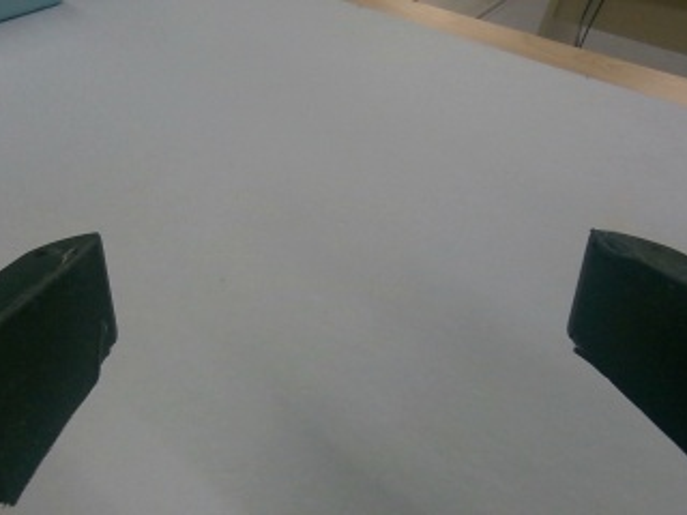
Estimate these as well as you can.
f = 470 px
Measured in 3D, the distance from the spot at (563, 376) to the spot at (245, 400) is 12.1 cm.
Of the spot at (245, 400) and the spot at (589, 125), the shallower in depth is the spot at (245, 400).
The spot at (565, 243) and the spot at (475, 37) sit about 28.9 cm from each other.
Relative to the camera, the spot at (475, 37) sits at a depth of 44.4 cm.
The camera's distance to the spot at (563, 376) comes out to 18.5 cm.
Of the two, the spot at (565, 243) and the spot at (587, 477), the one nearest the camera is the spot at (587, 477).
In the real scene, the spot at (589, 125) and the spot at (235, 449) are separated by 29.2 cm, point to point.
In this image, the depth of the spot at (235, 449) is roughly 15.5 cm.
